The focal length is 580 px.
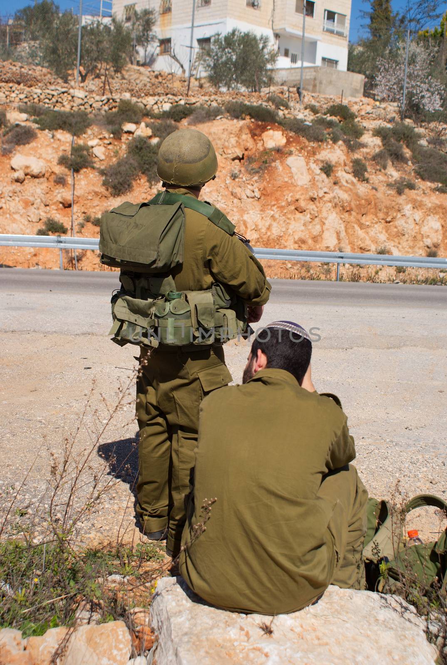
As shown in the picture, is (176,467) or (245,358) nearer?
(176,467)

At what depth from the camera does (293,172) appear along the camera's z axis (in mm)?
21906

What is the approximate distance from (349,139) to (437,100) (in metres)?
7.84

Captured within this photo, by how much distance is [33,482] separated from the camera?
11.3 ft

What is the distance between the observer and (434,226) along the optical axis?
73.9ft

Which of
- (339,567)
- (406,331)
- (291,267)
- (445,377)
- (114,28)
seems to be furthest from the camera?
(114,28)

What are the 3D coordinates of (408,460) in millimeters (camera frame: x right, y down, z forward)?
(1280, 888, 3990)

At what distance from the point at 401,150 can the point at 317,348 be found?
20.7 meters

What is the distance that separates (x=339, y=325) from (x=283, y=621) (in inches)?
250

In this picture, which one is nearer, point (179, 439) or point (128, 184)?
point (179, 439)

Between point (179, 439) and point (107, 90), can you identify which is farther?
point (107, 90)

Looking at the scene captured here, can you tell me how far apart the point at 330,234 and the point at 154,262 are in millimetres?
19547

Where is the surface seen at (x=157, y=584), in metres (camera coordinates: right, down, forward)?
(-0.25, 0.97, 2.20)

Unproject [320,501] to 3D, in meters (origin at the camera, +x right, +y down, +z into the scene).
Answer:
(0.36, 0.62, 2.12)

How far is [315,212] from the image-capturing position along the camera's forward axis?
2145cm

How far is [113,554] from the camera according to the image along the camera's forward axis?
2773 millimetres

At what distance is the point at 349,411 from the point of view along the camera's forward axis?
493cm

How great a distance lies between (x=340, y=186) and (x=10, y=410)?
19976mm

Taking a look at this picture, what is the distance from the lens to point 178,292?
2721mm

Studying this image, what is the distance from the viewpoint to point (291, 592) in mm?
1964

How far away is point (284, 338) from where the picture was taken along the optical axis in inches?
90.9

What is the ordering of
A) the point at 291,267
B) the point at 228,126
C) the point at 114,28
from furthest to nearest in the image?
the point at 114,28 → the point at 228,126 → the point at 291,267

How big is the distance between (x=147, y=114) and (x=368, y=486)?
23044 mm
